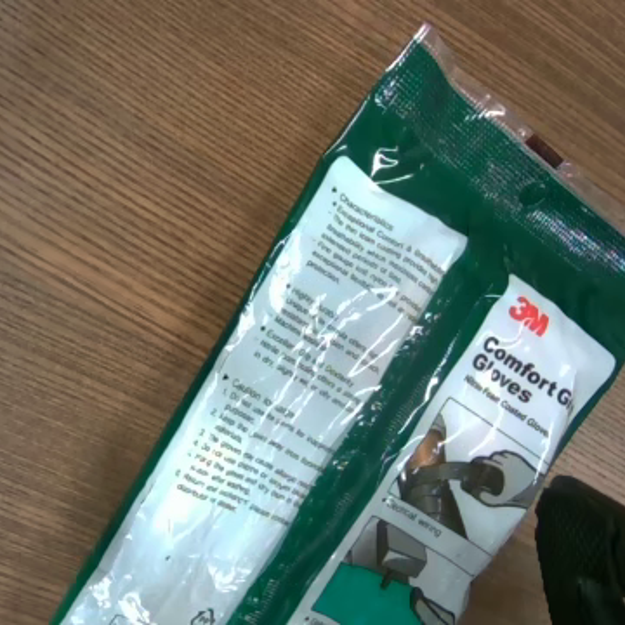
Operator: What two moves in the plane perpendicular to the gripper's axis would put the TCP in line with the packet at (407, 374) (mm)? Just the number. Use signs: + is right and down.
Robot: (54, 27)
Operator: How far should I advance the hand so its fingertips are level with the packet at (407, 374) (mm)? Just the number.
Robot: 87
